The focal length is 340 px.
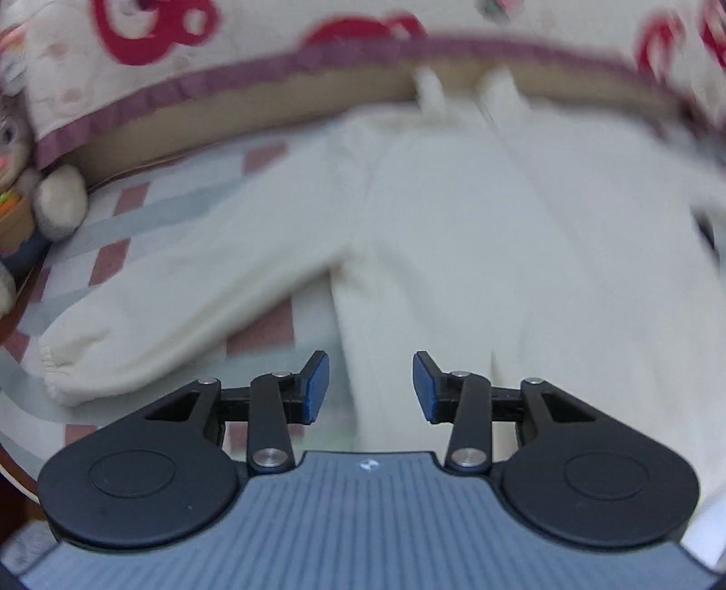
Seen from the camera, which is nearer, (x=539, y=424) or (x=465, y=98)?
(x=539, y=424)

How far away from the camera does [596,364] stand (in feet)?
0.757

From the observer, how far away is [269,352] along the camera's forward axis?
0.883 feet

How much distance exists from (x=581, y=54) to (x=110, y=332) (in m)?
0.752

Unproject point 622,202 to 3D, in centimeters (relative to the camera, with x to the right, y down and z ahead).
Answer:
(34.1, -12.1, 34.2)

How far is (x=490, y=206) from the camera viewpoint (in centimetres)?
33.8

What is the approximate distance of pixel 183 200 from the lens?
40.3 centimetres

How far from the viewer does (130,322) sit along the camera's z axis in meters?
0.275

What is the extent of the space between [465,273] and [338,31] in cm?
38.8

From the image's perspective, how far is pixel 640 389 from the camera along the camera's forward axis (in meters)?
0.210

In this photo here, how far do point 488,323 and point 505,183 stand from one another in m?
0.193

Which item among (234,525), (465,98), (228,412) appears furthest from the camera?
(465,98)

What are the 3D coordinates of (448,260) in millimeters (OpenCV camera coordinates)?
(75, -30, 301)

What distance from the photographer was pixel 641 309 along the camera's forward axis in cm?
25.5

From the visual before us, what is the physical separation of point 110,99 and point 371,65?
0.449 metres

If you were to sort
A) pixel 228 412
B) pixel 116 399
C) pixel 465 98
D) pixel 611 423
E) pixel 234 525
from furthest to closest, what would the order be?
pixel 465 98 → pixel 116 399 → pixel 228 412 → pixel 611 423 → pixel 234 525

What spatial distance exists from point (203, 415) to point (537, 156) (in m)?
0.472

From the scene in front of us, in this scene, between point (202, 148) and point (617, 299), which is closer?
point (617, 299)

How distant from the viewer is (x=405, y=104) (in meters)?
0.471

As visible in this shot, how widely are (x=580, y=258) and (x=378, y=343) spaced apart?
0.225 meters

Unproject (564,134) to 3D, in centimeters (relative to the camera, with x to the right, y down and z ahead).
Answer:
(31.8, -25.6, 43.2)

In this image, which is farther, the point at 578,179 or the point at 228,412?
the point at 578,179

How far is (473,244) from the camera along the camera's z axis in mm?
310
